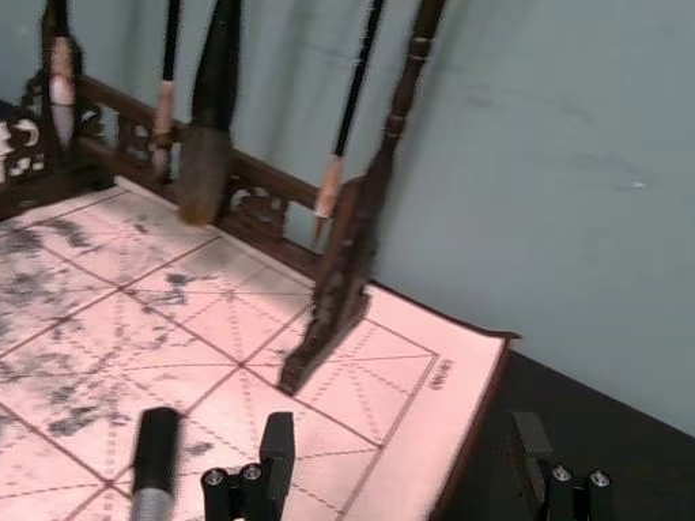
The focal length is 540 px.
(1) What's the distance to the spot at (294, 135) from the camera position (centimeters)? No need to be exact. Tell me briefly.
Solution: The depth of the spot at (294, 135) is 44 cm.
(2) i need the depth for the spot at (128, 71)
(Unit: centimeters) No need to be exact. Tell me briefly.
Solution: The spot at (128, 71) sits 48 cm from the camera.
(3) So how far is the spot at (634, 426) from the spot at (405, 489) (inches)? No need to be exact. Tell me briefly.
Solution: The straight-line distance between the spot at (634, 426) and the spot at (405, 489) is 7 in.
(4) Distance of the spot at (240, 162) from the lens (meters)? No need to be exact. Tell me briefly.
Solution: The depth of the spot at (240, 162) is 0.33 m.
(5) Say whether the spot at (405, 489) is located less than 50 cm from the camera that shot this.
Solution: Yes.
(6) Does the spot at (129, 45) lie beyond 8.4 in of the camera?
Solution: Yes.
